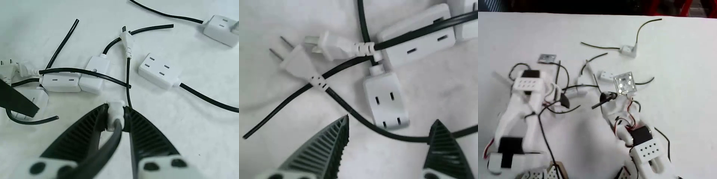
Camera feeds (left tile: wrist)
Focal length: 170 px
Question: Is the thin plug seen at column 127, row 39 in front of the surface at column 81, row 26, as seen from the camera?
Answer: Yes.

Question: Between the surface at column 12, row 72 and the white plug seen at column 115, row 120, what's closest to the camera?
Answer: The white plug seen at column 115, row 120.

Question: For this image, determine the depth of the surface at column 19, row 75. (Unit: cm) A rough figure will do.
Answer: 25 centimeters.

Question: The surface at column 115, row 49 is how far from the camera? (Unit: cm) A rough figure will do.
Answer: 26 centimeters.

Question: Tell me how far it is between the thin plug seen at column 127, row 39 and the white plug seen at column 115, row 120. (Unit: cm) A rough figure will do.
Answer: 16 centimeters.

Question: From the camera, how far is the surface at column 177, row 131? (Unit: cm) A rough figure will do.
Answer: 20 centimeters.

